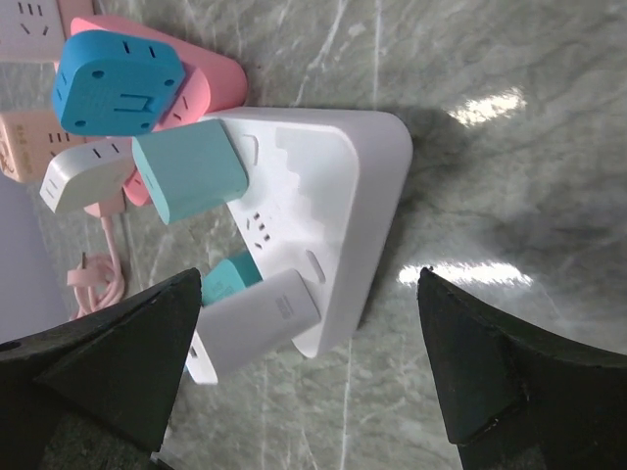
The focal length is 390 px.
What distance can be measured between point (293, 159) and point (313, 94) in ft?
0.193

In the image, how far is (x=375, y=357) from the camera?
22.2 cm

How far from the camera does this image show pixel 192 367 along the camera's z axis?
0.186 m

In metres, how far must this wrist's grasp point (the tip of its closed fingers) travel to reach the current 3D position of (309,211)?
0.033

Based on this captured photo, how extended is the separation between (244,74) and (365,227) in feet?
0.442

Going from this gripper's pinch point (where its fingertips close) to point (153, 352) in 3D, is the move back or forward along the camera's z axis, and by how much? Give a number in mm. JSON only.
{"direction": "back", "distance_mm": 40}

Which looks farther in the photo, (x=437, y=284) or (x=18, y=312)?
(x=18, y=312)

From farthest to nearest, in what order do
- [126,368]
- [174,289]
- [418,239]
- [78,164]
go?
[78,164]
[418,239]
[174,289]
[126,368]

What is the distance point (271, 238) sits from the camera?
0.198 meters

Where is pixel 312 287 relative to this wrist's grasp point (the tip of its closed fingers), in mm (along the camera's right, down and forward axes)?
(1, 7, 35)

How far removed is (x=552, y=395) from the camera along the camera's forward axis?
0.204 ft

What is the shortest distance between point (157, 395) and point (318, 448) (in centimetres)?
20.9

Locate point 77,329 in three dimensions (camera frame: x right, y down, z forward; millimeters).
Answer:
(-57, 22, 89)

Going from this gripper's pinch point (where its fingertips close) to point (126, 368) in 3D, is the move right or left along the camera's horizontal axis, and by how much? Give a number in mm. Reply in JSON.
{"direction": "left", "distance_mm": 43}

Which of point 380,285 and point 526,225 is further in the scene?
point 380,285

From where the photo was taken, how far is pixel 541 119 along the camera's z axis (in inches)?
5.49

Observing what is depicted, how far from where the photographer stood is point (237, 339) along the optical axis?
0.164m

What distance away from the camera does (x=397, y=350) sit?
0.691 ft

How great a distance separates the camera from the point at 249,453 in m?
0.357

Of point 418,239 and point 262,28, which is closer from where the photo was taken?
point 418,239

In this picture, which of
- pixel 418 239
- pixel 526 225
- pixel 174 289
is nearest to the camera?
pixel 174 289

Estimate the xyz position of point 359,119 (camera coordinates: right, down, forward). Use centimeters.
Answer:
(1.5, -4.3, 14.6)

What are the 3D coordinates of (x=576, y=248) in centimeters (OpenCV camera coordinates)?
(9.6, 0.6, 14.3)

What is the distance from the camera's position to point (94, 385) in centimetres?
8.2

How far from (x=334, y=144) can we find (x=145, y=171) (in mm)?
98

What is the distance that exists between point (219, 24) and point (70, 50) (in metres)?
0.092

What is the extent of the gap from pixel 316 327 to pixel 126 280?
13.34 inches
